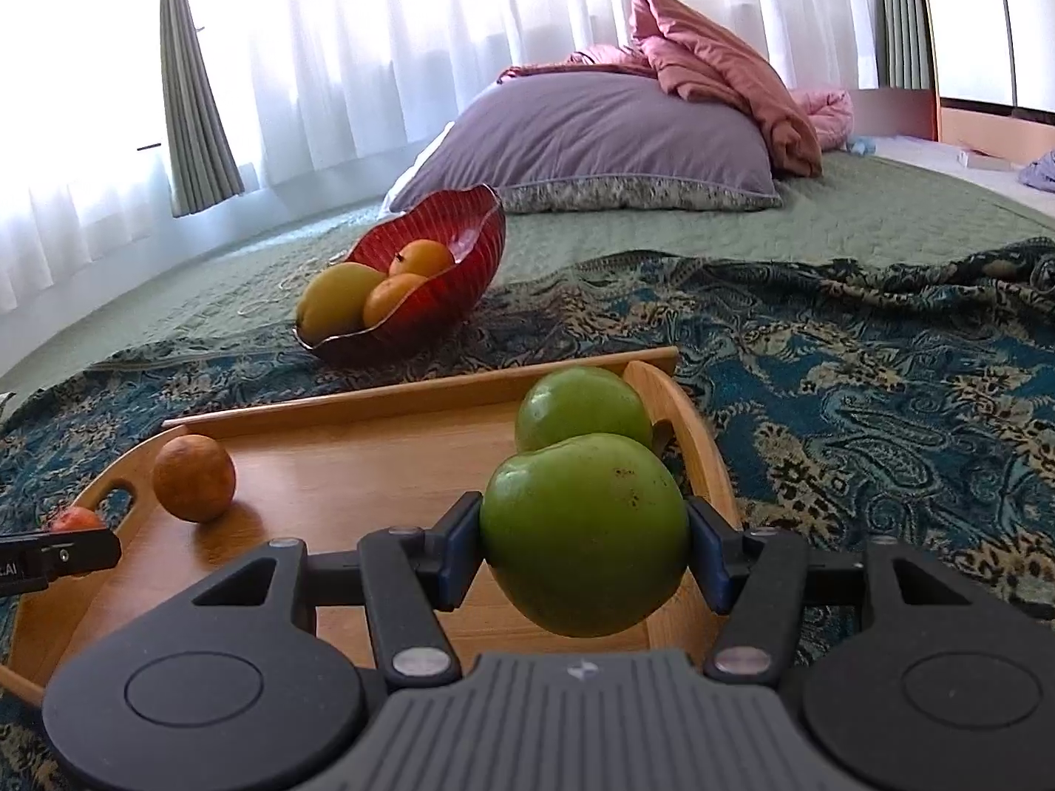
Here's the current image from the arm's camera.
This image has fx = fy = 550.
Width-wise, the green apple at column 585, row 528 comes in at 4.5 centimetres.
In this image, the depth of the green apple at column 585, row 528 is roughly 10.9 centimetres.
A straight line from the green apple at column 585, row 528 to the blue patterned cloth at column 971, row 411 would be 25.9 centimetres long.
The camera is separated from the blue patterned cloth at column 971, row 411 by 25.3 centimetres.
